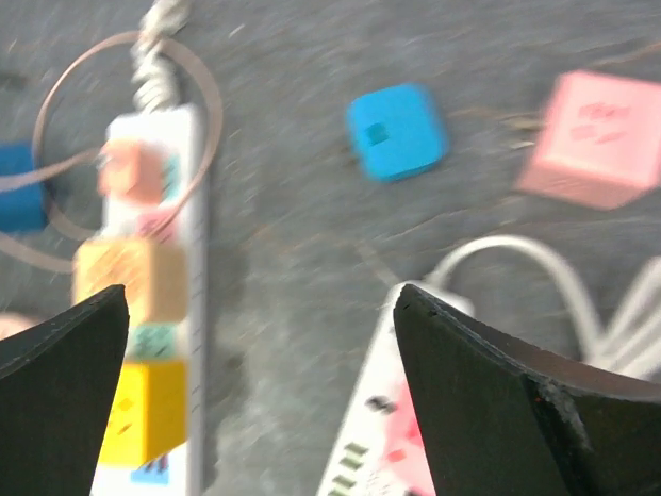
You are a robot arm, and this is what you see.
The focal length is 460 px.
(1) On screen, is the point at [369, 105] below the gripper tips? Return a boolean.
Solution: false
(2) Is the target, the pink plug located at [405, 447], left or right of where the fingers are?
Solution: right
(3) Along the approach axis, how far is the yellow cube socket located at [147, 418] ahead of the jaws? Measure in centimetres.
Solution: 1.1 cm
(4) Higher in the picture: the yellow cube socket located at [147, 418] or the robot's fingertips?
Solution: the robot's fingertips
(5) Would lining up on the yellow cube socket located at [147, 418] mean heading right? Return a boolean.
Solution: false
